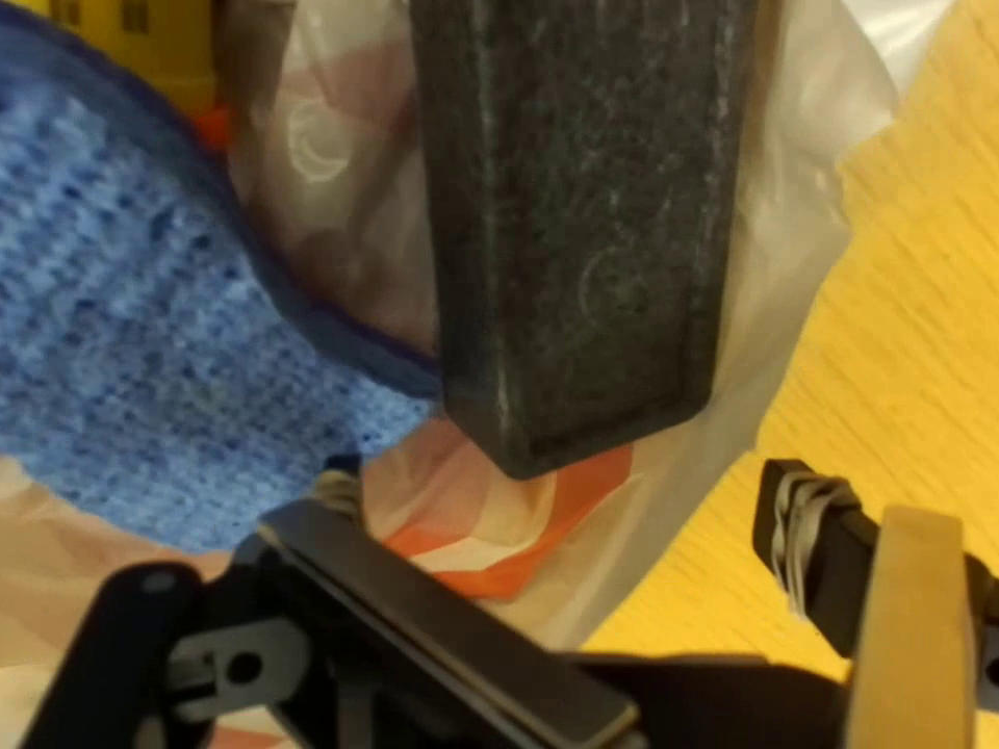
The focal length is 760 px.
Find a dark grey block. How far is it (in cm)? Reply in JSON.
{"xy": [579, 92], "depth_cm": 11.7}
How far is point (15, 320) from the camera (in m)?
0.116
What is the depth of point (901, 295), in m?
0.179
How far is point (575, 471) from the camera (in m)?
0.199
